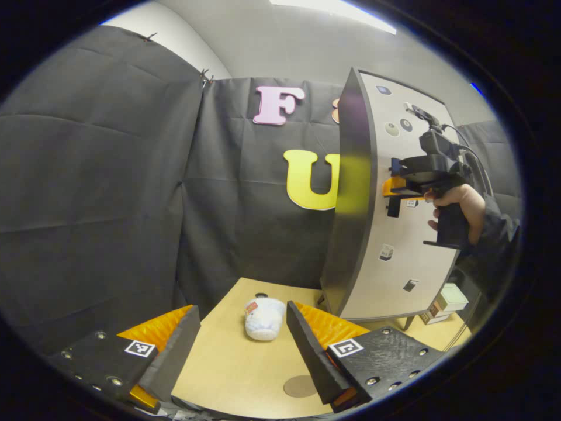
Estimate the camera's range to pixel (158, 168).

Roughly 27.1 inches.

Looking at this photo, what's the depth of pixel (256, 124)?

36.3 inches.

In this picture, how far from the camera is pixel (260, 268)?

Estimated at 36.9 inches.

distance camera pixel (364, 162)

Roughly 18.4 inches.

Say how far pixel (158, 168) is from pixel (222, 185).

~13.2 inches

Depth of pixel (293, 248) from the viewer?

Somewhere near 35.9 inches.

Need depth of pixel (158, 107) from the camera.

23.8 inches.

